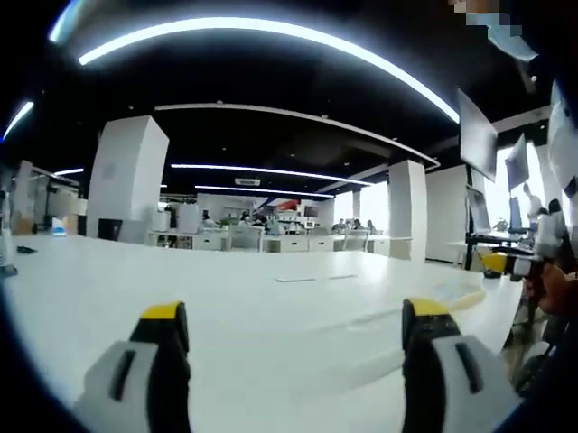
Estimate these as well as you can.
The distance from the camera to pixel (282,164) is 5008mm.
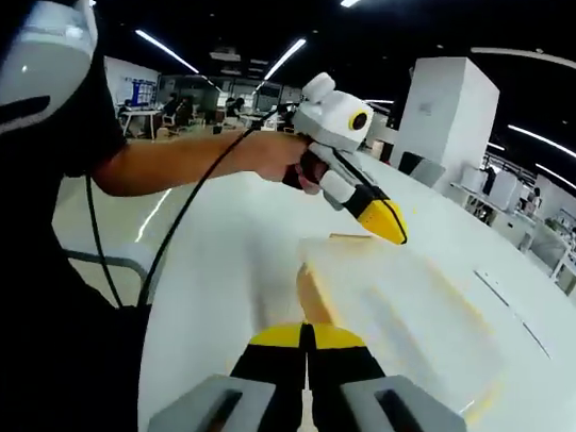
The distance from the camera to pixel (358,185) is 212mm.
